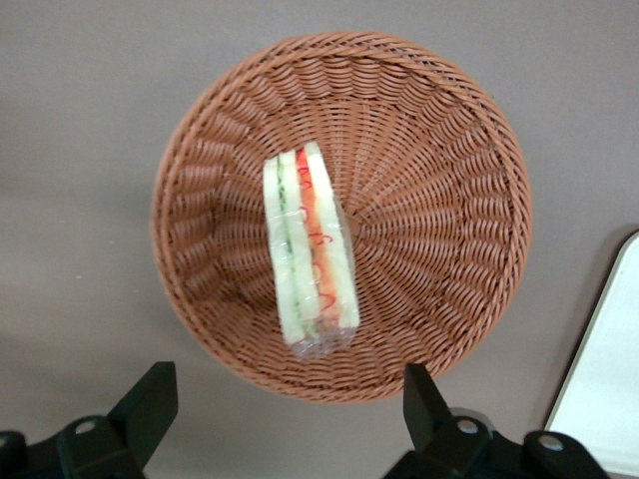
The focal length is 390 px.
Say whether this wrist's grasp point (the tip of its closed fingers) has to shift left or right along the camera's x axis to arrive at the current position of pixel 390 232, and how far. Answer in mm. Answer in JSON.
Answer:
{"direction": "right", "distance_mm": 72}

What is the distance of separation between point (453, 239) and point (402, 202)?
0.059 m

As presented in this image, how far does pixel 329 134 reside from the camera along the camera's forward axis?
319 millimetres

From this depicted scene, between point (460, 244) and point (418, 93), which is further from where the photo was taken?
point (460, 244)

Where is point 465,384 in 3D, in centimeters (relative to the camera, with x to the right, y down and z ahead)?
(14.9, 14.5, 40.0)

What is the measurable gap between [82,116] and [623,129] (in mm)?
468

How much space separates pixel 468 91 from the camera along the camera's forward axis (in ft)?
0.894

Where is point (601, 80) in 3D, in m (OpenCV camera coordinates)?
(0.238, -0.140, 0.328)

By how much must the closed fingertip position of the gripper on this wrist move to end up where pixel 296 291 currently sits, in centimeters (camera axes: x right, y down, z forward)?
(-0.5, -2.2, 8.4)

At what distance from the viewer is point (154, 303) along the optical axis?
1.209 feet

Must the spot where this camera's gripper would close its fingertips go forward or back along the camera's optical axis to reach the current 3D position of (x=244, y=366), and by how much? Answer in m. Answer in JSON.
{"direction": "forward", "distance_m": 0.161}

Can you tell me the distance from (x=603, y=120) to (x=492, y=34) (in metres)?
0.125

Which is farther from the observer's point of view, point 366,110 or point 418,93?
point 366,110

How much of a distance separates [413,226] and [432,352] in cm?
11.2

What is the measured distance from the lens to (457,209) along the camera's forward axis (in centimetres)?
33.8

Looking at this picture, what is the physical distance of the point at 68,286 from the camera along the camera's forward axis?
36.2cm

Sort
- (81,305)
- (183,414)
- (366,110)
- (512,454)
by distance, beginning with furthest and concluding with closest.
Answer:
(183,414) > (81,305) > (366,110) > (512,454)

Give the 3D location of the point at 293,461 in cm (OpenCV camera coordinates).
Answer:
(-3.2, 23.5, 41.8)

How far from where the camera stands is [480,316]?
316 millimetres

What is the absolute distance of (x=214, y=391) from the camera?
15.52 inches

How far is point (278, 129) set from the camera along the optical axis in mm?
318

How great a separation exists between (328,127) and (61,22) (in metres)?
0.228

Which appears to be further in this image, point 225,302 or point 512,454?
point 225,302

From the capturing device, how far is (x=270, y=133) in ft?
1.047

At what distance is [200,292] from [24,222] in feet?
0.581

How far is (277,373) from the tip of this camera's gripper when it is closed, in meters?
0.184

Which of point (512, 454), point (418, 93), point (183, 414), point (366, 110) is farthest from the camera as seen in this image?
point (183, 414)
